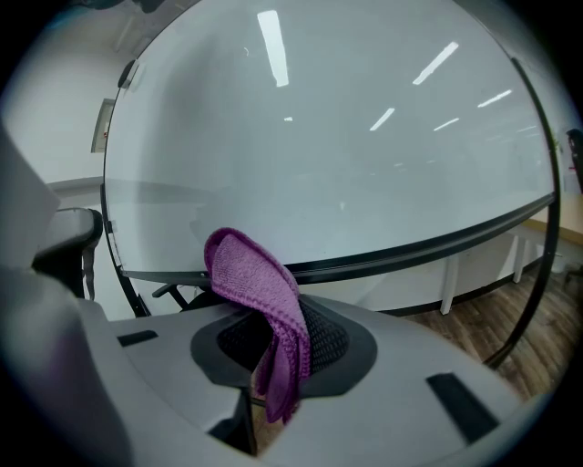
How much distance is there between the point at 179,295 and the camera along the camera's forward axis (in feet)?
2.359

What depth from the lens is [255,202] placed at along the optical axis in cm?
38.0

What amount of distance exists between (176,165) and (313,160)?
528 mm

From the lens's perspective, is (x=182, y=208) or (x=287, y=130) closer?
(x=287, y=130)

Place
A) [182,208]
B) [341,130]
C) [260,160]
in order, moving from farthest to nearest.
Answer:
1. [182,208]
2. [260,160]
3. [341,130]

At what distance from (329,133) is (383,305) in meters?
1.009

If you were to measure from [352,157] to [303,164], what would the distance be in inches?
4.85

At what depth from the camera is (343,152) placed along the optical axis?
0.994ft

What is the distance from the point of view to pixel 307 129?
0.311 meters

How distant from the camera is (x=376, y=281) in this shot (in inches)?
28.29

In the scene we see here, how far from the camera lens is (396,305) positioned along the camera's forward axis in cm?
69.3

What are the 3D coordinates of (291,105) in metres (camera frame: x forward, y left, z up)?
(0.305, -0.012, 0.336)

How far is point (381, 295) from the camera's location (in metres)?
0.717

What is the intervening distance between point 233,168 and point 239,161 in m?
0.026

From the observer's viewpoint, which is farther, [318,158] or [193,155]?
[193,155]

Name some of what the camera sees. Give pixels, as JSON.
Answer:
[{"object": "purple cloth", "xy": [270, 310]}]

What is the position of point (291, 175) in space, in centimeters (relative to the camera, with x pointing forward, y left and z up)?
(34.6, -1.1, 13.5)

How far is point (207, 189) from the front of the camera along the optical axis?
41.4cm
